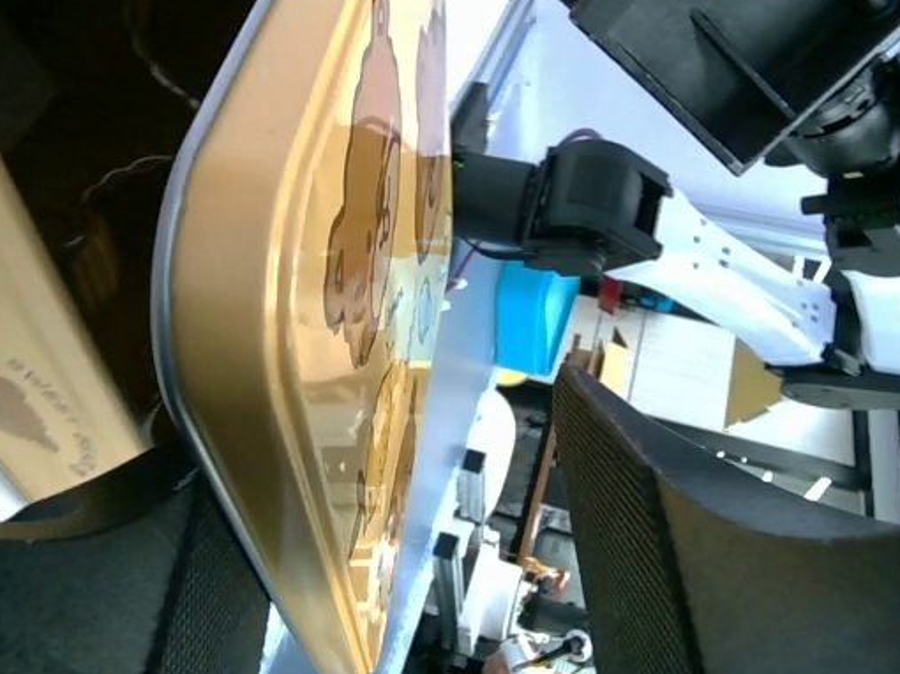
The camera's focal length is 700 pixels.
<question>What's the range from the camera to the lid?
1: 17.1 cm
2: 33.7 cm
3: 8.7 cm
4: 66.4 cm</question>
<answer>3</answer>
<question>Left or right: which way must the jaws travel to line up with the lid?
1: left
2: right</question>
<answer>1</answer>
